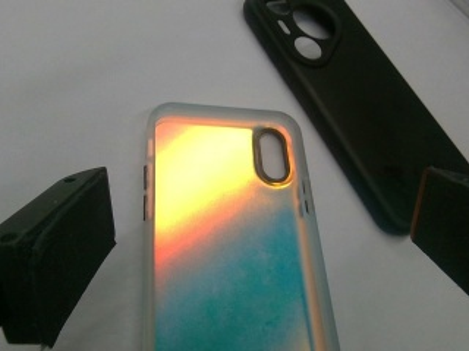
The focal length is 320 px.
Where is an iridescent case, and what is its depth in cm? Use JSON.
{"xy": [238, 296], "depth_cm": 12.9}
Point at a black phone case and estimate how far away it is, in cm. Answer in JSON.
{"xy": [387, 141], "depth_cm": 17.3}
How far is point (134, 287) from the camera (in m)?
0.121
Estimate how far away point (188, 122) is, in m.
0.156
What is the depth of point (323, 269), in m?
0.144
